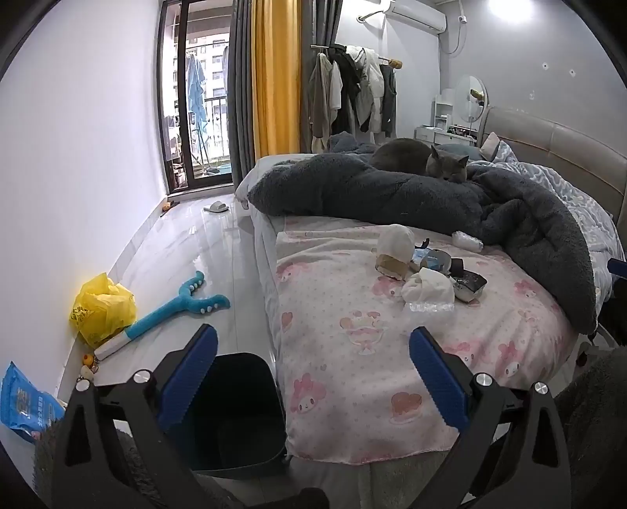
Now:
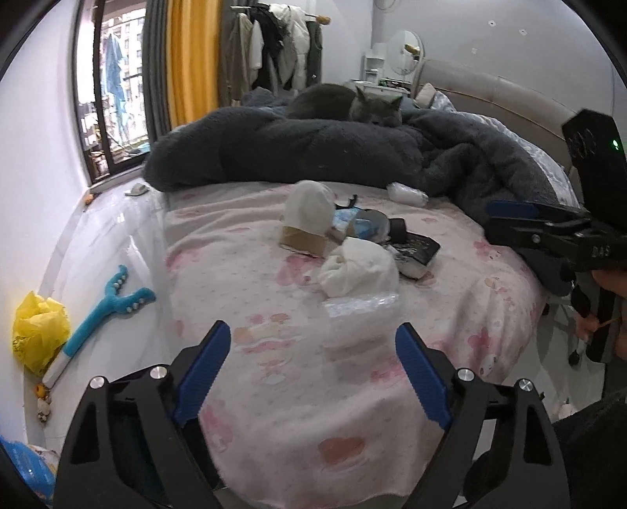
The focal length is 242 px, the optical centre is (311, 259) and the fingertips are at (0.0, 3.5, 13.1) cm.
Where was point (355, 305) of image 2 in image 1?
[426, 306]
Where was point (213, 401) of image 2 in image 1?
[314, 368]
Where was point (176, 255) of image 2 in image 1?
[287, 265]
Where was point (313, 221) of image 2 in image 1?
[399, 255]
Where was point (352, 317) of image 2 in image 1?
[424, 313]
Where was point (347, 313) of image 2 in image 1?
[422, 310]
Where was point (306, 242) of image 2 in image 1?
[396, 266]
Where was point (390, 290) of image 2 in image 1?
[449, 301]
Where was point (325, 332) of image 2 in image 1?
[405, 324]
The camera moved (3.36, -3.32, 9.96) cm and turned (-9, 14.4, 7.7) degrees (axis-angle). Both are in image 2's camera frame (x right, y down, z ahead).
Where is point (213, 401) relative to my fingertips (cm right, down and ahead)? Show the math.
Match in image 1: (314, 368)
Lens distortion: too large to triangulate
Estimated depth ≈ 16.3 cm
Right of the camera ≈ -8.2 cm
Down from the camera ≈ 11.8 cm
Offset = (right, down, depth) - fingertips = (-8.2, 11.8, 16.3) - (0.0, 3.5, 13.1) = (-8.2, 8.3, 3.2) cm
Between the fingers? no
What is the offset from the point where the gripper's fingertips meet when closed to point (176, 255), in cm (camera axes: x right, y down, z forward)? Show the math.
Match in image 1: (287, 265)
Lens distortion: too large to triangulate
Estimated depth ≈ 27.5 cm
Right of the camera ≈ -17.2 cm
Down from the camera ≈ -0.6 cm
Offset = (right, down, depth) - fingertips = (-17.2, -0.6, 27.5) - (0.0, 3.5, 13.1) = (-17.2, -4.1, 14.4) cm
Between the fingers? no
